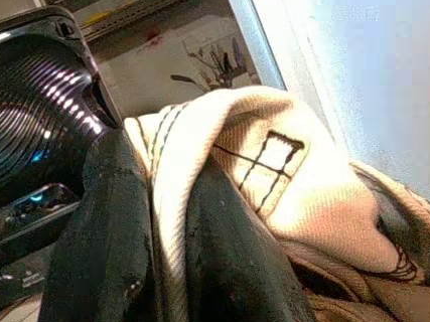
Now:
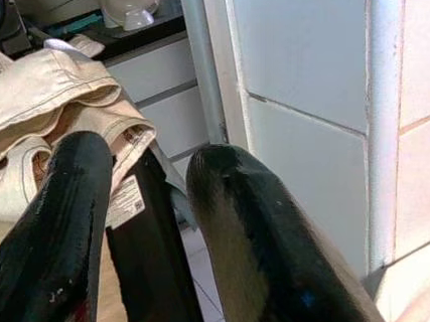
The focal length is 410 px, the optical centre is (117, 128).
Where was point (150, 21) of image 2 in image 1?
hidden
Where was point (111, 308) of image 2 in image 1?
out of view
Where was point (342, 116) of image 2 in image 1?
out of view
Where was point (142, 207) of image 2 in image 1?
out of view
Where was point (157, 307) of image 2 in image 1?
out of view
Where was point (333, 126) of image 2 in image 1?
out of view
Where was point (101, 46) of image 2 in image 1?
hidden
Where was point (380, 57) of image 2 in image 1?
out of view
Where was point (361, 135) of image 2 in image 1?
out of view
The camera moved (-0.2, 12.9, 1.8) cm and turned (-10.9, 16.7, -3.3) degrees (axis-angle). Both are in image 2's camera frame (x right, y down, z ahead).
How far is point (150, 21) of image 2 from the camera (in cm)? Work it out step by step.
In image 1: hidden, so can't triangulate
Depth by eye ≈ 111.1 cm
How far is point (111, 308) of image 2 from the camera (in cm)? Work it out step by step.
In image 1: out of view, so can't triangulate
Depth by eye ≈ 43.8 cm
